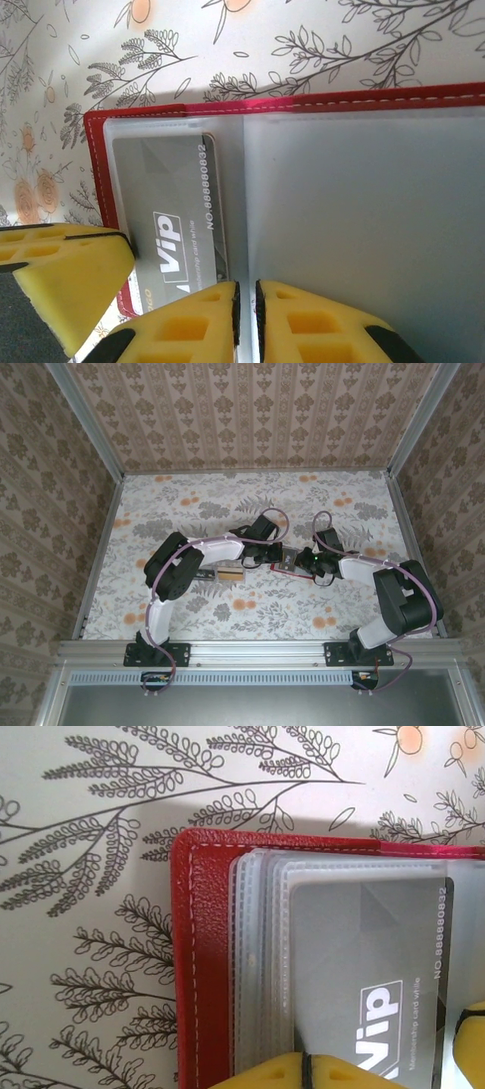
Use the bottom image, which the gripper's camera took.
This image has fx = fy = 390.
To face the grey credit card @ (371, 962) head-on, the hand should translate 1.7 centimetres to the right and 2.1 centimetres up.
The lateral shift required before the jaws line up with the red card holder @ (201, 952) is 2.3 centimetres to the left.
